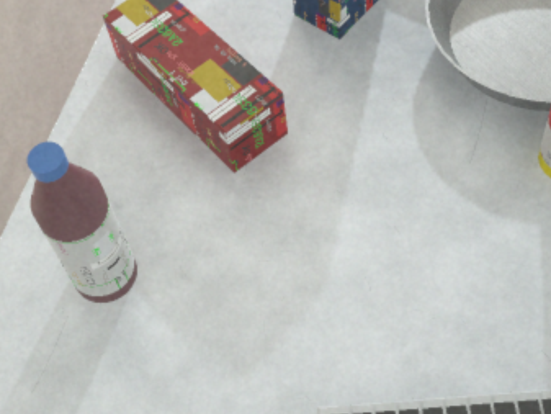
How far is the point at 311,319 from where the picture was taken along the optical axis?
33.27 inches

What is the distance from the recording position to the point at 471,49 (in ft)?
3.23

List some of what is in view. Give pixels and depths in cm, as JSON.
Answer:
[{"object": "bottle", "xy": [80, 225], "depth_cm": 75.3}]

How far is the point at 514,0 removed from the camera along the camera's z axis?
3.322ft

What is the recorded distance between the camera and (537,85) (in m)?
0.95

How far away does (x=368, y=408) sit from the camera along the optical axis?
78.5 centimetres
